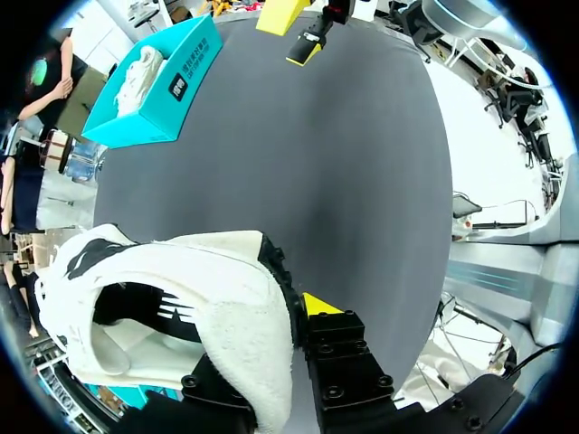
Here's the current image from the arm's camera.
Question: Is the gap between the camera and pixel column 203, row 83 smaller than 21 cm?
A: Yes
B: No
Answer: B

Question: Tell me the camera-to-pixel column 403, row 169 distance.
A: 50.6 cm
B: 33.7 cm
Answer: B

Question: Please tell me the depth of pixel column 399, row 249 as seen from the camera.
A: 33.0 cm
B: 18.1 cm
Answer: A

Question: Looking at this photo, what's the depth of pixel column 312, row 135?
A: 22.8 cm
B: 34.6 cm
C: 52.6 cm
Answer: B

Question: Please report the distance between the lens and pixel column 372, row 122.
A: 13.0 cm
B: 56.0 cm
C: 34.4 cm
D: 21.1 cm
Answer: C

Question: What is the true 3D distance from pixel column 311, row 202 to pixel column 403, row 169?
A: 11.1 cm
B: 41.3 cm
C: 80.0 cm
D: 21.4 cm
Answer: D

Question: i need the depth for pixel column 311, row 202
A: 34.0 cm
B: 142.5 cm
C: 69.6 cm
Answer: A

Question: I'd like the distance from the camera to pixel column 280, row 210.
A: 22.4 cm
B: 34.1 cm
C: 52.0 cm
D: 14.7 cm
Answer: B

